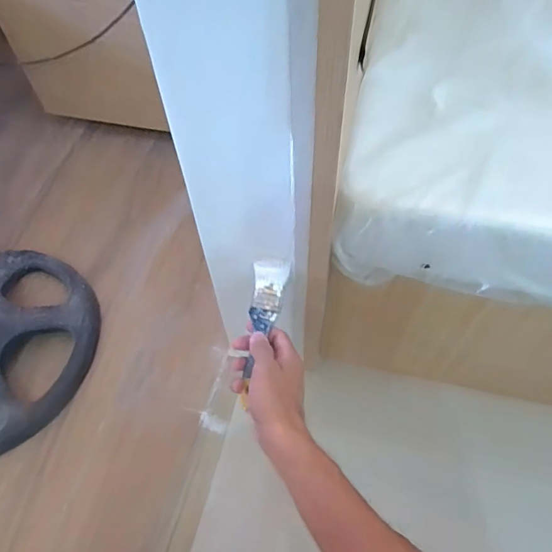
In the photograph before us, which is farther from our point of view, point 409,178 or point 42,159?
point 42,159

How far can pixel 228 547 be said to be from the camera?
611 mm

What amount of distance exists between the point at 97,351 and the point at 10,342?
14.0 centimetres

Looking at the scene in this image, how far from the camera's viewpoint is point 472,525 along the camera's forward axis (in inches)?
26.80

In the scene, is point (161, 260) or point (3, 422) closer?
point (3, 422)

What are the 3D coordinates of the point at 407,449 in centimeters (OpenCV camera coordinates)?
(23.1, 30.6, 75.5)

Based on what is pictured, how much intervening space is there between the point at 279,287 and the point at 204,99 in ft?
0.764

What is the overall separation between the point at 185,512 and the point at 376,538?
15.73 inches

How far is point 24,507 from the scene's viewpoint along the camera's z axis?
0.649 m

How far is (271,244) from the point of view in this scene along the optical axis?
18.92 inches

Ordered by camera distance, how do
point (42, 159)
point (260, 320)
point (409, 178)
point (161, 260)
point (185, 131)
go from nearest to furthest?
point (185, 131) → point (409, 178) → point (260, 320) → point (161, 260) → point (42, 159)

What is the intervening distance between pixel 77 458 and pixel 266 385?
1.457 feet

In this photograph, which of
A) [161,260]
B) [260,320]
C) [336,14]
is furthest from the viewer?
[161,260]

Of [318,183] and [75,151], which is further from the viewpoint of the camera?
[75,151]

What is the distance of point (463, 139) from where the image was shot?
454 mm

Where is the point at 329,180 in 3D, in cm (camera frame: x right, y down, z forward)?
(4.7, -8.5, 38.0)

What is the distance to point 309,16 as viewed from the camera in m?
0.273

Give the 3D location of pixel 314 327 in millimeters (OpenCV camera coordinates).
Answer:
(58, 78, 649)

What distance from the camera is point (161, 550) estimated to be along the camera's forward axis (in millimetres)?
612

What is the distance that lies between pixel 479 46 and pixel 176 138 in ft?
1.365

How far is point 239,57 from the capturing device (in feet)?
1.016

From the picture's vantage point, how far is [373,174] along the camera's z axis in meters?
0.441

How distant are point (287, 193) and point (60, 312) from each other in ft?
1.886
